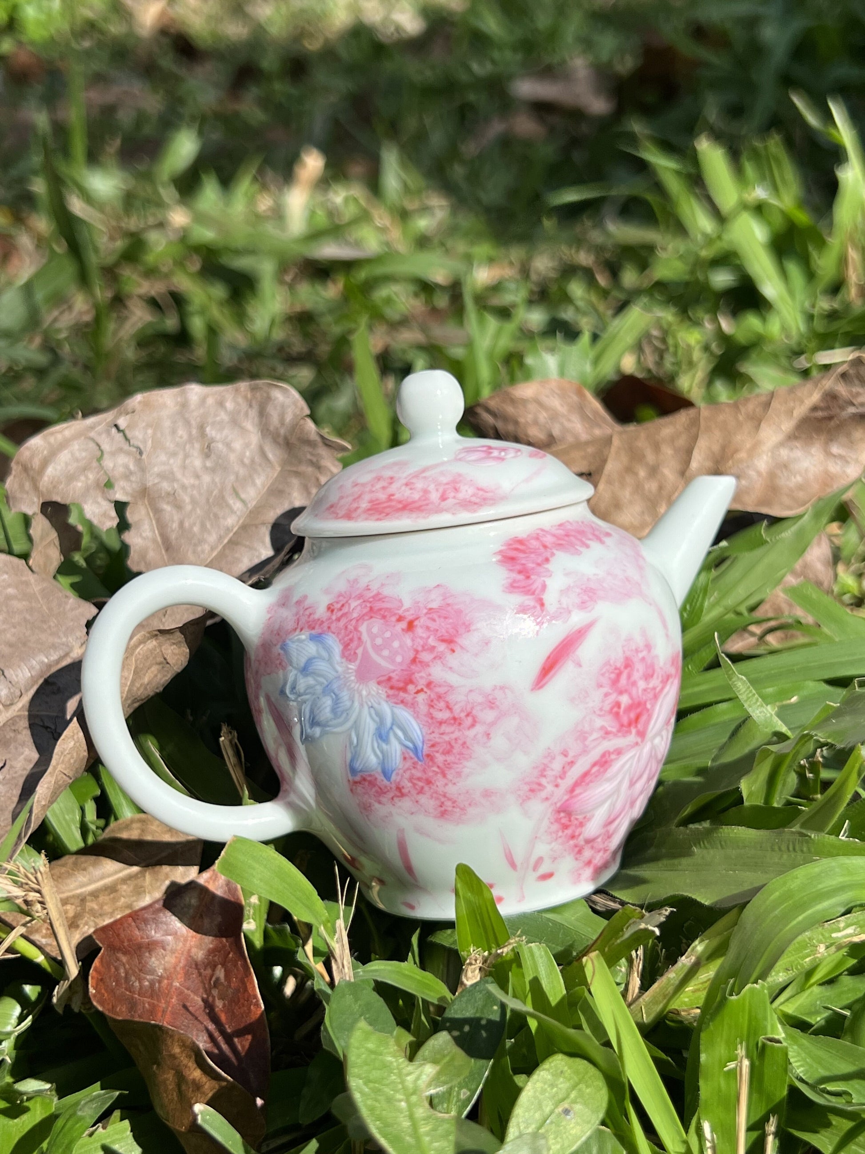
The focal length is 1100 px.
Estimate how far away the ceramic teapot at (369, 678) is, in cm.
19.5
